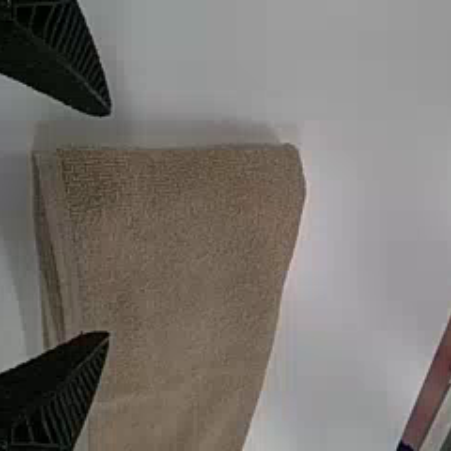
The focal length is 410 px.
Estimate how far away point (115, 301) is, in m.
0.246
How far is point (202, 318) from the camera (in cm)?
29.2
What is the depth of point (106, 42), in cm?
20.1
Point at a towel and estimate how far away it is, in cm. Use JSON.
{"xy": [168, 224], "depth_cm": 24.2}
